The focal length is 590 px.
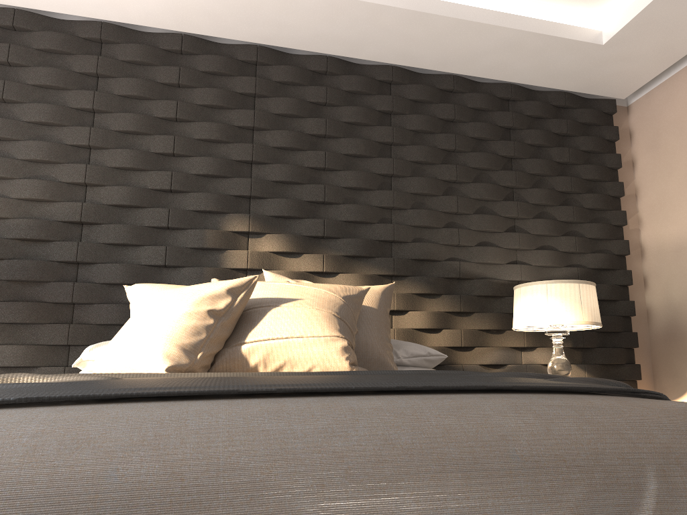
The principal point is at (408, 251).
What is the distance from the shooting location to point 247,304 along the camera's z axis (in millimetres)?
2173

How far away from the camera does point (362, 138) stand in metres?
3.48

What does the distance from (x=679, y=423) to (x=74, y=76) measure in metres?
3.17

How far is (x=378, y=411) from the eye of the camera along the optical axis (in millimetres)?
1105

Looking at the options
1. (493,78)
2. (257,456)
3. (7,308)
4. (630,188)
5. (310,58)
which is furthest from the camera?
(630,188)

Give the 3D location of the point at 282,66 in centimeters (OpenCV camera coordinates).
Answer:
(-72, -106, 338)

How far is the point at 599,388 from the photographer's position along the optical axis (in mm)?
1419

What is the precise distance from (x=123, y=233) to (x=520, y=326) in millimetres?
2058

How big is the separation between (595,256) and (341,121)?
1799mm

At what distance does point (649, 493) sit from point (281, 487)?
669 millimetres

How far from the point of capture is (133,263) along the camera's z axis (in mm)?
2956

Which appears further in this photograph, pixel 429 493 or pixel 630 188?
pixel 630 188

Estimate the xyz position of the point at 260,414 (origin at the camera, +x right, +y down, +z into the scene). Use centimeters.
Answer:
(-26, 29, 104)

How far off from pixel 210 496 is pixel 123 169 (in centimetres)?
258

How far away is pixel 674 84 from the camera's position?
12.3 ft

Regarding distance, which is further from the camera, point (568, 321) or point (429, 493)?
point (568, 321)

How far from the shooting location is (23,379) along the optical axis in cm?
145

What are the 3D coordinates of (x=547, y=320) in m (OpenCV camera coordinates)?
(0.69, 0.35, 2.94)

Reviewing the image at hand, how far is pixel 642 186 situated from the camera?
13.1ft

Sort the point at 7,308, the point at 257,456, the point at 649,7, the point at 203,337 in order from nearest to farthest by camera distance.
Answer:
the point at 257,456
the point at 203,337
the point at 7,308
the point at 649,7

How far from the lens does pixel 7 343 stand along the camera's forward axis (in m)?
2.72

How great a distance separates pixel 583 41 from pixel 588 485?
2.91 metres

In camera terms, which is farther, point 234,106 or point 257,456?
point 234,106
